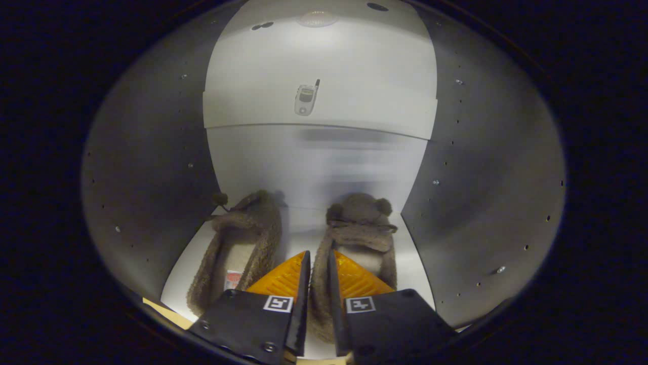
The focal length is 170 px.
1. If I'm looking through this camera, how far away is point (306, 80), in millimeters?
169 millimeters, roughly.
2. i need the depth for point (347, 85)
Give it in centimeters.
Its depth is about 17 centimeters.
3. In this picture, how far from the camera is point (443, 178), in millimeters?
172 millimeters from the camera.
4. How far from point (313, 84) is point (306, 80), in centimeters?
Around 1 centimeter.
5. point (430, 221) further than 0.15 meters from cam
Yes
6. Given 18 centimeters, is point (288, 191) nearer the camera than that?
No
